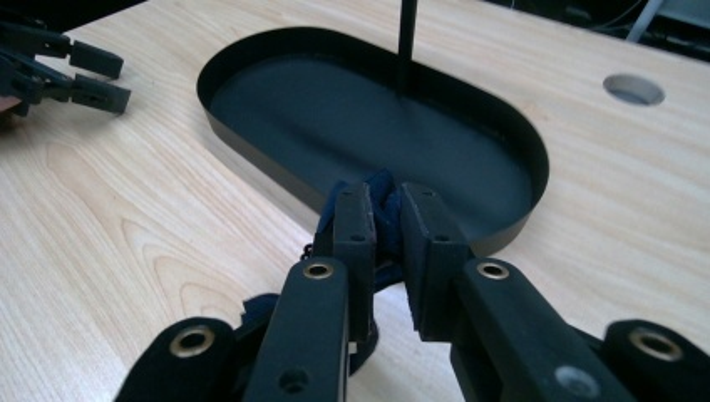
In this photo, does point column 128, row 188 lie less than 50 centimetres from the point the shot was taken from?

yes

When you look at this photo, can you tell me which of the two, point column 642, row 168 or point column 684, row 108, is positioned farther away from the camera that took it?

point column 684, row 108

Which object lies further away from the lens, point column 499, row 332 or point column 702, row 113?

point column 702, row 113

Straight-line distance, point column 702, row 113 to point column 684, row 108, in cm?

1.3

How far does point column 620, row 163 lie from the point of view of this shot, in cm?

27.0

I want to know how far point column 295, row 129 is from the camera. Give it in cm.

30.2

